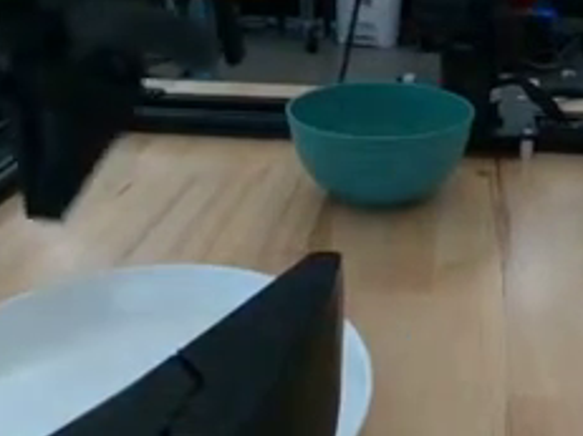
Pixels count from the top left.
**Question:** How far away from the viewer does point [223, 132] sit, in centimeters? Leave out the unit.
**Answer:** 82.2

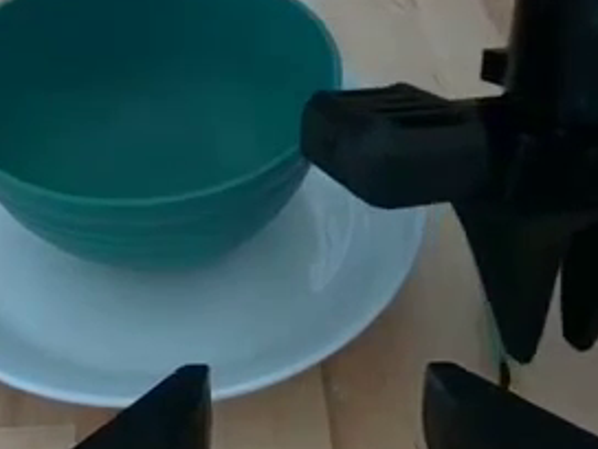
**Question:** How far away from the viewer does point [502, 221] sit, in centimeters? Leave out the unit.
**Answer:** 22.6

